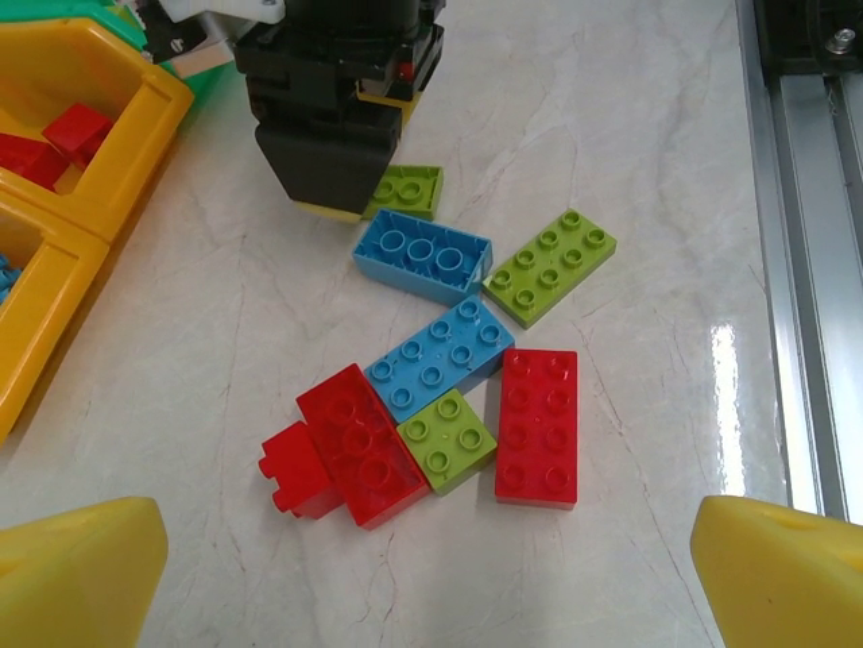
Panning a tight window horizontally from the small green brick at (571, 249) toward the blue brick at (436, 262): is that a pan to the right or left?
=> Left
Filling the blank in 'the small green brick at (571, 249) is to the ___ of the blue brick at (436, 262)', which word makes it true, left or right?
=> Right
